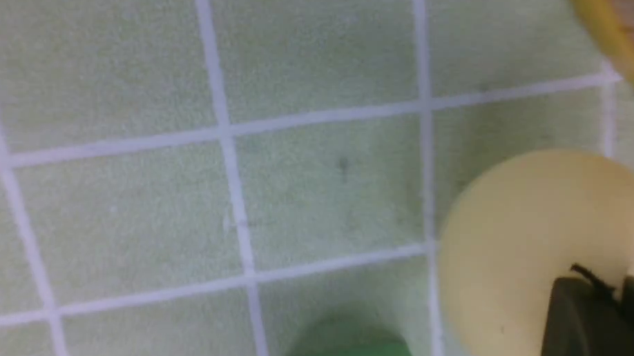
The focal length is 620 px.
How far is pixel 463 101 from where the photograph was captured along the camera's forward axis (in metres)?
0.150

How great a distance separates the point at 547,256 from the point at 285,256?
66mm

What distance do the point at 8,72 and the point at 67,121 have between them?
1.5 cm

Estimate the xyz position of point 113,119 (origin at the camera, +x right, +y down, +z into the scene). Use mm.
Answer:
(-45, -13, 142)

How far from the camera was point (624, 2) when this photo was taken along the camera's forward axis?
12.9cm

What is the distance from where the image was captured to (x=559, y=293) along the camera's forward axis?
0.354 ft

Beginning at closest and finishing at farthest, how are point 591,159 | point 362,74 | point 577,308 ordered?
point 577,308 → point 591,159 → point 362,74

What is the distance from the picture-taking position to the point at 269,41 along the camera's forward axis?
140 millimetres

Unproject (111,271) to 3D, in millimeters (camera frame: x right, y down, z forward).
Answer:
(-49, 23, 154)

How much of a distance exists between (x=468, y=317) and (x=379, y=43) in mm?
64

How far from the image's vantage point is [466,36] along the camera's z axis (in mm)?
144

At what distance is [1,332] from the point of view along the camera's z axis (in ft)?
0.513

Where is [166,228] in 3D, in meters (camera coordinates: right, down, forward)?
(-0.036, 0.012, 0.152)

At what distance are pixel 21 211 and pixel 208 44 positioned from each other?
5.7 centimetres

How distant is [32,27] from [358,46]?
0.069 m

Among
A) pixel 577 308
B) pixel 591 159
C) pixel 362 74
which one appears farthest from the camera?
pixel 362 74

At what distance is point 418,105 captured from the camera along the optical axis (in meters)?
0.149

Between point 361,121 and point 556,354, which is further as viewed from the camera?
point 361,121

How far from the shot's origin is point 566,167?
124 millimetres

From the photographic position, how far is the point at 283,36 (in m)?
0.140

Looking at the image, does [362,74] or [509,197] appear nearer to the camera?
[509,197]

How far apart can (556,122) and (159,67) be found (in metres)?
0.097
